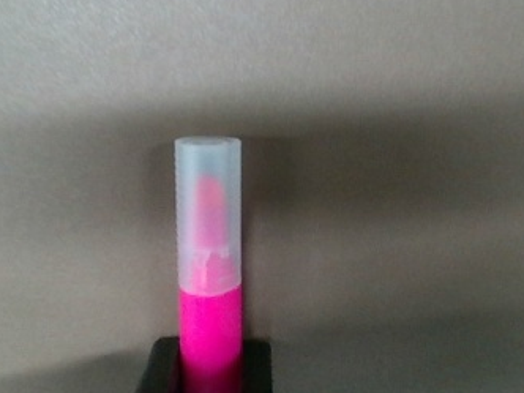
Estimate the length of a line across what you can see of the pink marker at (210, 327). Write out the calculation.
True size ≈ 1.4 cm
Edge pixels: (180, 328), (242, 327)
Size in the image = √((242 − 180)² + (328 − 327)²) = 62 px
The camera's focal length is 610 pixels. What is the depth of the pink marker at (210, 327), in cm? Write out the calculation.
Depth = focal length × true size ÷ size in the image = 610 × 1.4 ÷ 62 = 13.8 cm
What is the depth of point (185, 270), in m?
0.140
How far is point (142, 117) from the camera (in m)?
0.144
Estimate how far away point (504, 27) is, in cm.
14.3
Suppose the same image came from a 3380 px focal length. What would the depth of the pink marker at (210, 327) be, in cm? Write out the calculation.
Depth = focal length × true size ÷ size in the image = 3380 × 1.4 ÷ 62 = 76.3 cm
